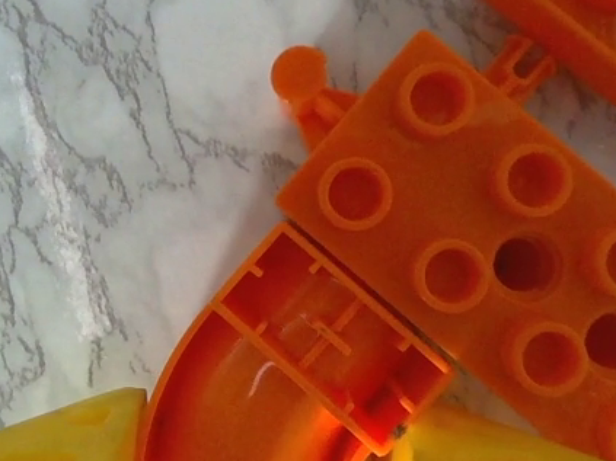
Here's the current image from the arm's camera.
What's the distance to pixel 252,16 from the camera position? Use a full sentence.
The camera is separated from pixel 252,16 by 0.095 m.
Please determine how far apart pixel 436,69 and pixel 501,263 are. Use a full sentence.
Between pixel 436,69 and pixel 501,263, the distance is 0.029 m.
Find the distance between pixel 175,297 and the camera. Use a full sentence.
Seen from the camera, pixel 175,297 lies at a depth of 0.096 m.
What's the length of the vector from pixel 102,438 to pixel 252,16? Use a full sentence.
The segment joining pixel 102,438 and pixel 252,16 has a length of 0.069 m.
How far is pixel 436,69 from me, looking through this camera? Use a full sentence.
In this image, the depth of pixel 436,69 is roughly 0.075 m.
What depth does the camera see pixel 501,263 at? Use a full sentence.
Seen from the camera, pixel 501,263 lies at a depth of 0.084 m.
As seen in the photo, which lies farther from the camera: pixel 102,438 or pixel 233,208? Use a full sentence.
In this photo, of pixel 102,438 and pixel 233,208, the more distant one is pixel 233,208.
At what distance from the camera does pixel 120,253 appear? Use a full sentence.
Pixel 120,253 appears at a camera distance of 0.095 m.
